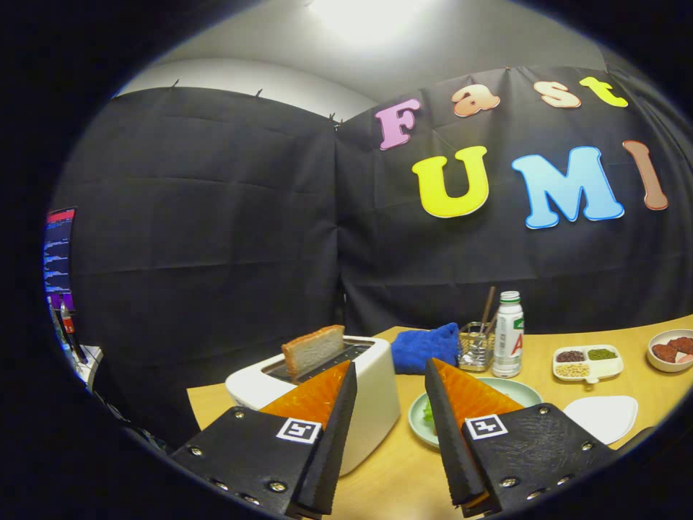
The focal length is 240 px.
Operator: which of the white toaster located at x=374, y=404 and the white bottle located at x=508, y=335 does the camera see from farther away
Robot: The more distant is the white bottle.
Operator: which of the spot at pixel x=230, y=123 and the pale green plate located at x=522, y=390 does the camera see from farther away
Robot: The more distant is the spot at pixel x=230, y=123.
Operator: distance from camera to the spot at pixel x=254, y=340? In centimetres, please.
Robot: It's about 94.1 cm away.
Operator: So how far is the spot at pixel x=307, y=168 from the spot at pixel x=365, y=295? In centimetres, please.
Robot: Close to 81.5 cm.
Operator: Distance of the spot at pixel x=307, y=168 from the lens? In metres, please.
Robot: 1.174 m or so.
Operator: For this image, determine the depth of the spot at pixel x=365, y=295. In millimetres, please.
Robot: Its depth is about 1124 mm.
